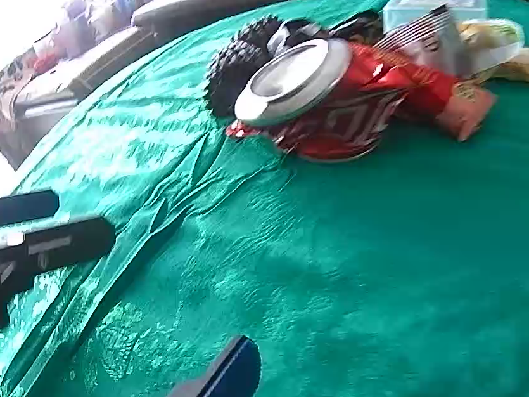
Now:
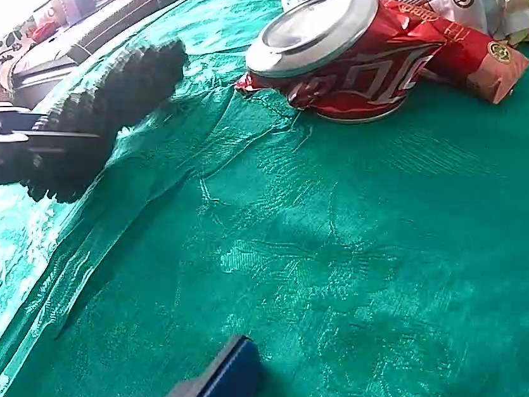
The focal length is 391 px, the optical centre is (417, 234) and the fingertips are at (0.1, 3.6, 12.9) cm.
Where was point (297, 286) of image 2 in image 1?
[282, 311]
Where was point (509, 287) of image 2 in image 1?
[466, 306]
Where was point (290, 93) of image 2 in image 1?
[277, 136]
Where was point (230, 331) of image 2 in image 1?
[223, 345]
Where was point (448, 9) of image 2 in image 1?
[417, 53]
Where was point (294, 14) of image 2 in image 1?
[278, 65]
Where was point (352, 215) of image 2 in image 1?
[330, 247]
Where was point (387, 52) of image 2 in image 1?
[361, 97]
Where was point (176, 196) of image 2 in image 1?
[176, 231]
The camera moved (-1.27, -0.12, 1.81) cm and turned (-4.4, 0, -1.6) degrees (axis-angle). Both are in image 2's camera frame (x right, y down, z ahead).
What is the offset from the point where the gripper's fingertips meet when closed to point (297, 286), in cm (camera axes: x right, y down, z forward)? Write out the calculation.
In image 1: (282, 311)
Lens distortion: too large to triangulate
Estimated depth ≈ 12.5 cm
Right of the camera ≈ -4.0 cm
Down from the camera ≈ 1.7 cm
From the fingertips = (right, down, depth) − fingertips = (-4.0, 1.7, 12.5) − (0.1, 3.6, 12.9) = (-4.1, -1.9, -0.4) cm
Is that point where the fingertips would close? no
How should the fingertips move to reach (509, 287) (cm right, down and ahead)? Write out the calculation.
In image 1: (466, 306)
Lens distortion: small
Corrected for the turn = (466, 306) rotated by (4.4, 0, 1.6) degrees = (464, 277)
Shift in x = 464 − 509 = -45 px
Pixels from centre = 464 − 417 = 47 px
Depth = (focal length × move right − pixels from centre × move ahead) ÷ shift = (391 × (-1.27) − 47 × 1.81) ÷ (-45) = (-496.57 − 85.07) ÷ (-45) = -581.64 ÷ (-45) = 12.9 cm
Right of the camera = (x − centre x) × depth ÷ focal length = (509 − 417) × 12.9 ÷ 391 = 3.0 cm
Down from the camera = (y − centre y) × depth ÷ focal length = (287 − 234) × 12.9 ÷ 391 = 1.7 cm
From the fingertips = (right, down, depth) − fingertips = (3.0, 1.7, 12.9) − (0.1, 3.6, 12.9) = (2.9, -1.9, 0.0) cm
Is that point where the fingertips would close? no
